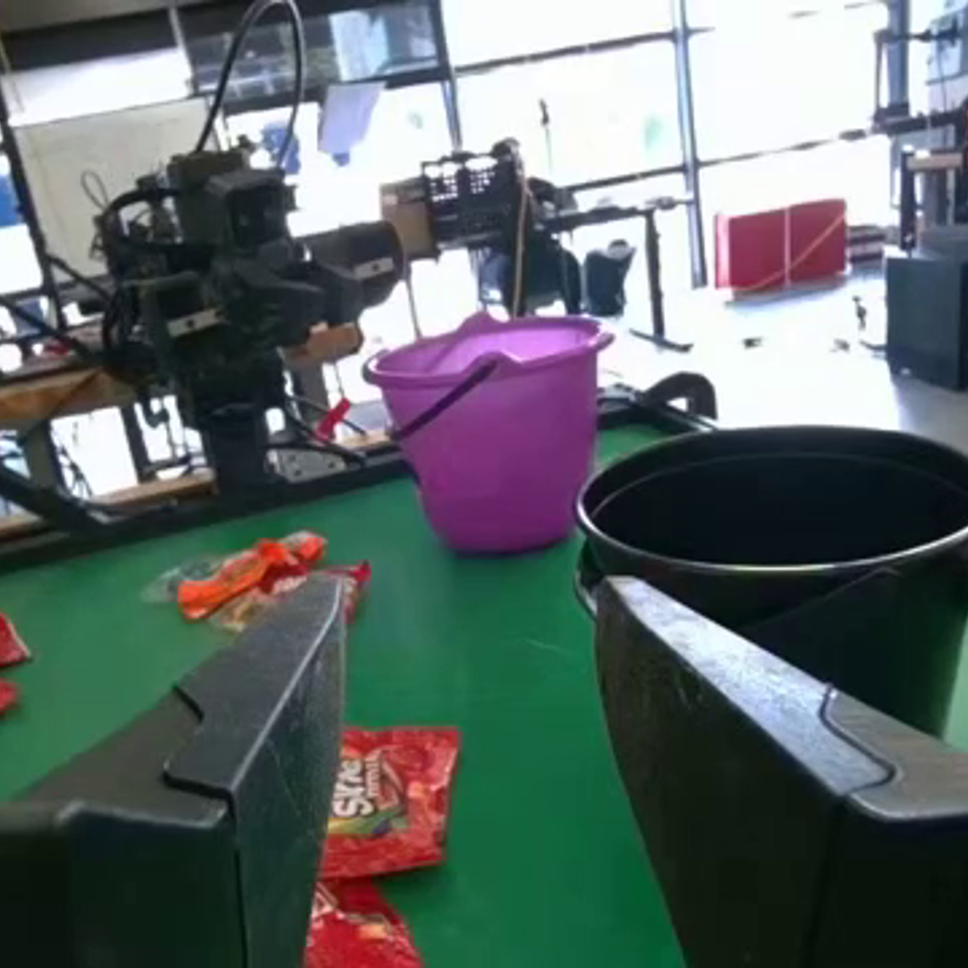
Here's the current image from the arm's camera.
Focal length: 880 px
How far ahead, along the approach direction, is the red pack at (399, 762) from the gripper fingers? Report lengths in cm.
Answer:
21.1 centimeters along the approach axis.
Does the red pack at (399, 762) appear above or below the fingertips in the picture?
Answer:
In the picture, the red pack at (399, 762) is below the fingertips.
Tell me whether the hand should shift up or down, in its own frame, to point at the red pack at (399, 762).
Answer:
It's down.
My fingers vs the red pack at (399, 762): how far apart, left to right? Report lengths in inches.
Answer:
Best guess: 0.6 inches left.
